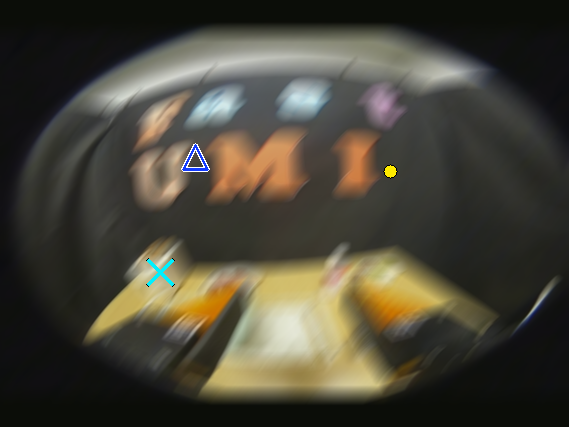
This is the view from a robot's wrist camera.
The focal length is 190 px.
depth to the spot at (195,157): 72.5 cm.
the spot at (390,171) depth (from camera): 76.2 cm.
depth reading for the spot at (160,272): 50.7 cm.
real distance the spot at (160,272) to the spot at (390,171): 101.0 cm.
